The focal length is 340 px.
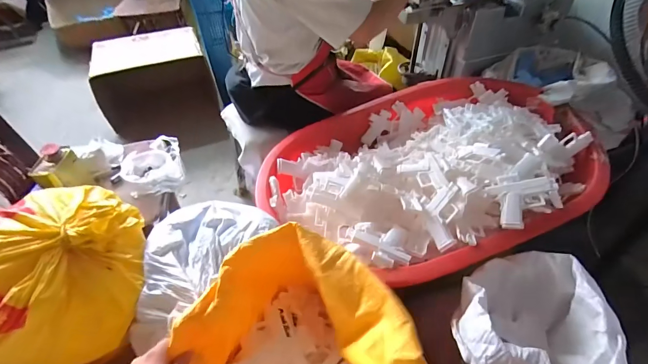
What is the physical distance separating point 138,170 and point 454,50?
119.4cm

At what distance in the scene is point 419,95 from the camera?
1156mm

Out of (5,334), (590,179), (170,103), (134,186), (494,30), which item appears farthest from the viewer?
(170,103)

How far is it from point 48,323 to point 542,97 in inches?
52.78

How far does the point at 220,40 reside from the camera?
6.986 ft

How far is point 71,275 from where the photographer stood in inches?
23.82

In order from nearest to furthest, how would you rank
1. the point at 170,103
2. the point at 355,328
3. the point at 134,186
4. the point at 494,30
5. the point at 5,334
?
the point at 355,328 < the point at 5,334 < the point at 134,186 < the point at 494,30 < the point at 170,103

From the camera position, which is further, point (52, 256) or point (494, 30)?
point (494, 30)

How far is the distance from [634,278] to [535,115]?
0.622m

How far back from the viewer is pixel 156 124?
2.089m

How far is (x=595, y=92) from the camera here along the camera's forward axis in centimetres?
102.0

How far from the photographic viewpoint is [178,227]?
28.97 inches

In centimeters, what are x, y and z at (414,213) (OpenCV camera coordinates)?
(22.6, 7.9, 84.9)

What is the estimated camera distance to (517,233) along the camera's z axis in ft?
2.421

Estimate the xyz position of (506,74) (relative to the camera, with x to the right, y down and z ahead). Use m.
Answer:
(0.668, -0.393, 1.243)

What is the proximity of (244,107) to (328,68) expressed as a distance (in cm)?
30.9

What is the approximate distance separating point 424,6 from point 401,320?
1.028 metres

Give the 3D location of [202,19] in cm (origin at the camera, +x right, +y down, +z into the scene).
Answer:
(-72.6, -97.6, 203.9)

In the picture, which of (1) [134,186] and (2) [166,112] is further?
(2) [166,112]

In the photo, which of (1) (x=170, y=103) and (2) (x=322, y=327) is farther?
(1) (x=170, y=103)

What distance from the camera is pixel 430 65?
140.4 cm

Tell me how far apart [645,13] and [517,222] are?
47.7 centimetres

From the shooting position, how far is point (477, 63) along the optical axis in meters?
1.278
